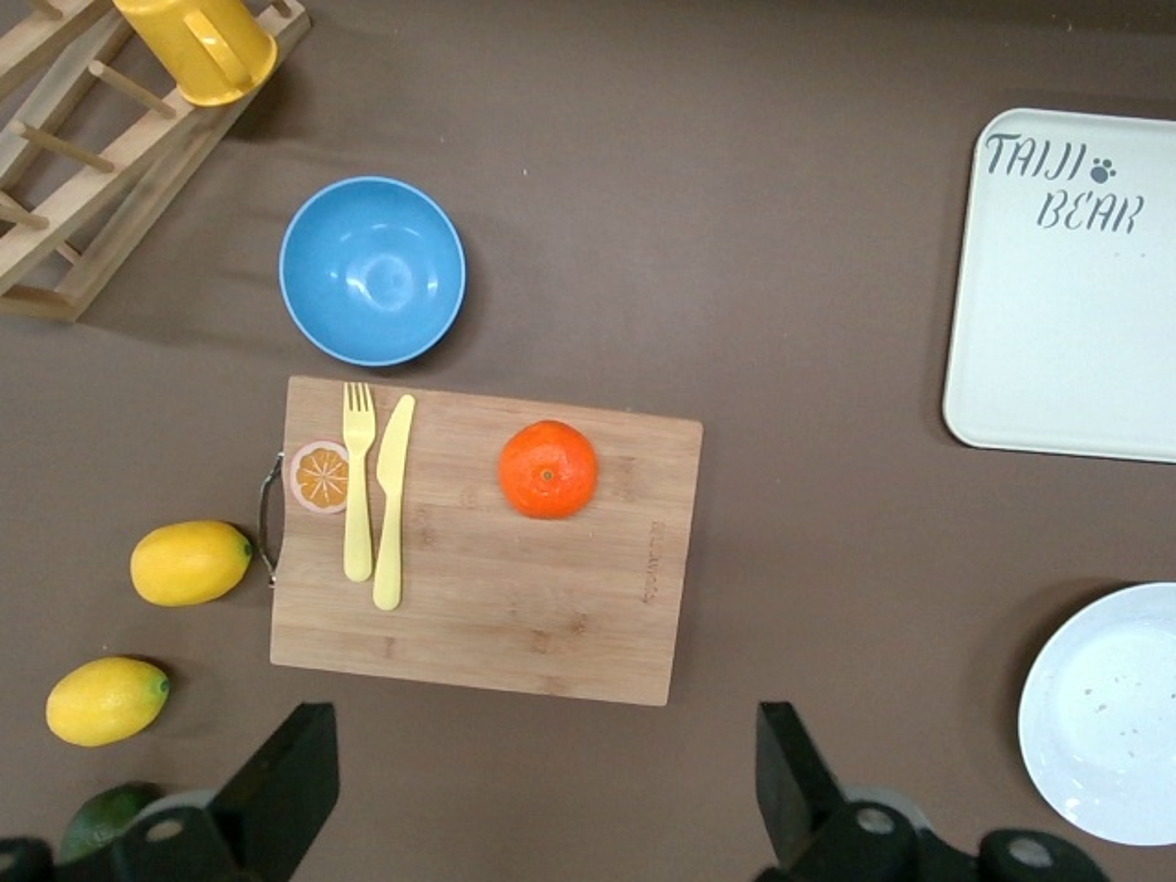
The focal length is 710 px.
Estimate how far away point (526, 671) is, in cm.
58.4
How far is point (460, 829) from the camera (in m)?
0.605
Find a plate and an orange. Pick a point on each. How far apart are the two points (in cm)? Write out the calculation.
Plate: pixel (1096, 724), depth ≈ 59.5 cm
Orange: pixel (548, 460), depth ≈ 51.2 cm
Difference across the image ≈ 50.9 cm
Depth difference = 59.5 - 51.2 = 8.3 cm
Straight-line distance = √(difference across the image² + depth difference²) = √(50.9² + 8.3²) = 51.6 cm
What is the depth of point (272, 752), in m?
0.127
